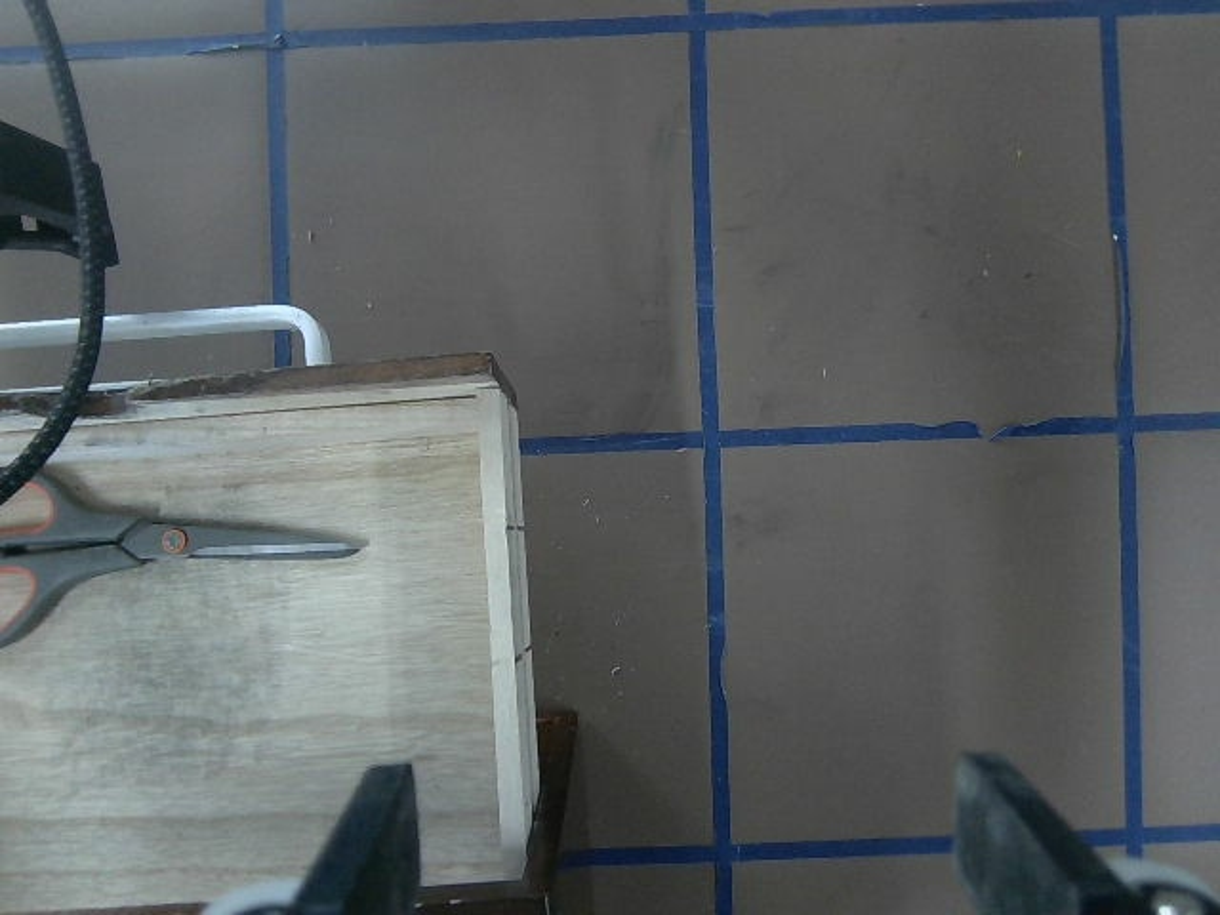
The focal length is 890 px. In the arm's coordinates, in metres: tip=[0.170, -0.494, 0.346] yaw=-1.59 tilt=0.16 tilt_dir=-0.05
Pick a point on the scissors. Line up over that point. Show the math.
Scissors: pixel (58, 544)
Spot straight below the gripper: (639, 595)
Error right in the picture: about -0.258 m
Error up in the picture: about 0.039 m
Picture right, in the arm's axes = (cos(yaw), sin(yaw)) = (cos(-1.59), sin(-1.59)) = (-0.019, -1.000)
Picture up, in the arm's axes = (-sin(yaw), cos(yaw)) = (1.000, -0.019)
Move = error right * picture right + error up * picture up = -0.258 * (-0.019, -1.000) + 0.039 * (1.000, -0.019) = (0.044, 0.257) m
Goal = tip + move = (0.170, -0.494) + (0.044, 0.257) = (0.214, -0.237) m
Length of the move = sqrt(0.044^2 + 0.257^2) = 0.261 m
Lined up before moving (within 0.02 m)? 0.261 >= 0.02, so no
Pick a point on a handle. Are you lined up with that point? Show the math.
Handle: pixel (35, 580)
Spot straight below the gripper: (639, 595)
Error right in the picture: about -0.268 m
Error up in the picture: about 0.023 m
Picture right, in the arm's axes = (cos(yaw), sin(yaw)) = (cos(-1.59), sin(-1.59)) = (-0.019, -1.000)
Picture up, in the arm's axes = (-sin(yaw), cos(yaw)) = (1.000, -0.019)
Move = error right * picture right + error up * picture up = -0.268 * (-0.019, -1.000) + 0.023 * (1.000, -0.019) = (0.028, 0.268) m
Goal = tip + move = (0.170, -0.494) + (0.028, 0.268) = (0.198, -0.226) m
Length of the move = sqrt(0.028^2 + 0.268^2) = 0.269 m
Lined up (within 0.02 m)? 0.269 >= 0.02, so no
